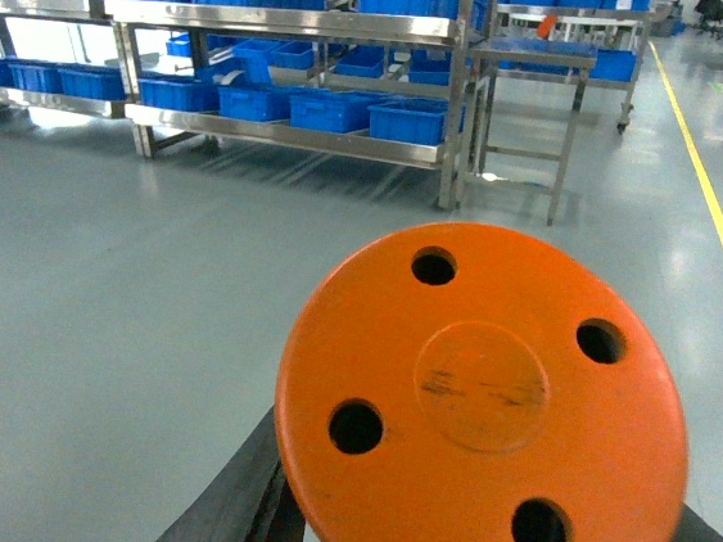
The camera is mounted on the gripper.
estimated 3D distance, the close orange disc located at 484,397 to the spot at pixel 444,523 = 1.9 centimetres.
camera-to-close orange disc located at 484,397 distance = 8.1 centimetres.
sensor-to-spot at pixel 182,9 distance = 253.6 centimetres.
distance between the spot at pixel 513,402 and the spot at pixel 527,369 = 0.6 centimetres.
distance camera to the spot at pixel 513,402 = 8.0 centimetres.
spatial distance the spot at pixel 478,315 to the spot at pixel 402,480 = 2.9 centimetres.
